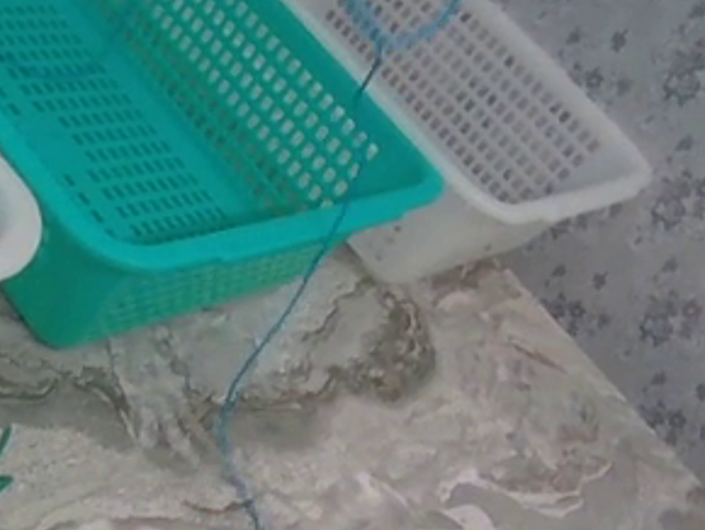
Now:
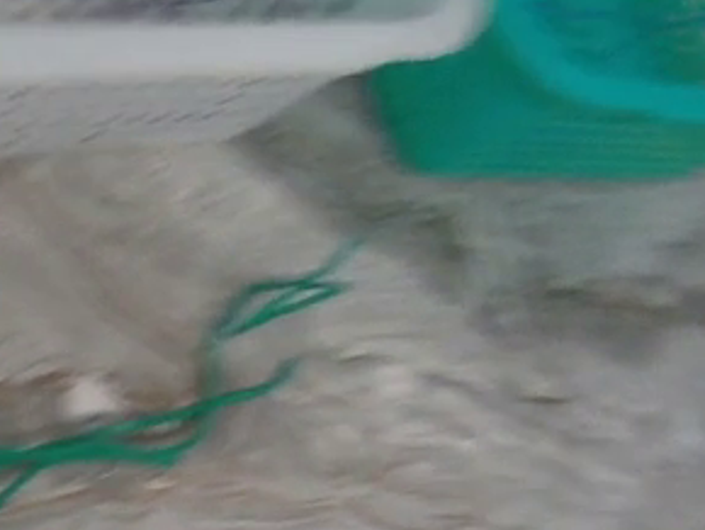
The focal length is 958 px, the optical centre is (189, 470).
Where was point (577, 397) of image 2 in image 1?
[263, 494]
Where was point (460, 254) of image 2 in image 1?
[126, 402]
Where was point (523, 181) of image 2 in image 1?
[164, 321]
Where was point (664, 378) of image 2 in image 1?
[335, 450]
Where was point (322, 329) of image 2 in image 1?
[10, 514]
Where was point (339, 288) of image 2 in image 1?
[12, 475]
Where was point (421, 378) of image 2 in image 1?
[117, 525]
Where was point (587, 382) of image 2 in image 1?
[268, 478]
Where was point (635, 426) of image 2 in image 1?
[322, 501]
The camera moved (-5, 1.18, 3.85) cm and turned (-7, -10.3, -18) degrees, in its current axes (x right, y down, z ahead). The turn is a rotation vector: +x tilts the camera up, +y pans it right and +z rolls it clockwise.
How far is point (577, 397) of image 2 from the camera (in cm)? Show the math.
In image 1: (263, 494)
Lens distortion: small
With the camera's turn undone = (263, 494) rotated by (7, 10.3, 18) degrees = (445, 427)
Shift in x = 445 - 577 = -132 px
Pixels from centre = 445 - 189 = 256 px
Depth = (focal length * move right - pixels from centre * move ahead) / shift = (958 * (-5) - 256 * 3.85) / (-132) = (-4790 - 985.6) / (-132) = -5775.6 / (-132) = 43.8 cm
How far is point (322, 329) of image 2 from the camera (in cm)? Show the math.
In image 1: (10, 514)
Lens distortion: small
With the camera's turn undone = (10, 514) rotated by (7, 10.3, 18) degrees = (195, 369)
Shift in x = 195 - 322 = -127 px
Pixels from centre = 195 - 189 = 6 px
Depth = (focal length * move right - pixels from centre * move ahead) / shift = (958 * (-5) - 6 * 3.85) / (-127) = (-4790 - 23.1) / (-127) = -4813.1 / (-127) = 37.9 cm
